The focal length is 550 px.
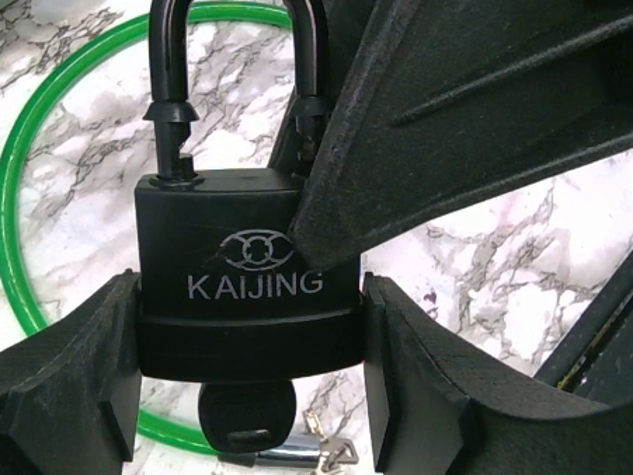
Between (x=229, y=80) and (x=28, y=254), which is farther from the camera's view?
(x=229, y=80)

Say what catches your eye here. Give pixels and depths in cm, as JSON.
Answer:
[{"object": "padlock", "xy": [236, 236], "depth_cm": 12.1}]

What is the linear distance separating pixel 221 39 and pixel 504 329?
0.940ft

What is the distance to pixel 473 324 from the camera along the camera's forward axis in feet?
1.297

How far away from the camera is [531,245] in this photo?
1.391ft

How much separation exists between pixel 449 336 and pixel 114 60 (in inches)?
12.57

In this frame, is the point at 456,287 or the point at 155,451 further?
the point at 456,287

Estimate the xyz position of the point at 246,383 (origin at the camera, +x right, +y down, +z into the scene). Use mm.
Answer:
(-17, 35, 133)

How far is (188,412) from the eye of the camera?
0.323 metres

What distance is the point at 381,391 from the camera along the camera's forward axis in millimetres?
115

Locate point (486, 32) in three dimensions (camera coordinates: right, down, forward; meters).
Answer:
(0.034, -0.041, 0.110)

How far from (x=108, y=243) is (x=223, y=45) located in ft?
0.517

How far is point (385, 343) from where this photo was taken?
112mm

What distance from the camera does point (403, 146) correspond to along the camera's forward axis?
0.384 ft

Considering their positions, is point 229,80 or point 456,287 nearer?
point 229,80

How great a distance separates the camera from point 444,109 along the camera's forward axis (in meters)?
0.115

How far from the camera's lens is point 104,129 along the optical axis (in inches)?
13.28

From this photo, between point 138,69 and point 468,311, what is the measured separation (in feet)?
0.918
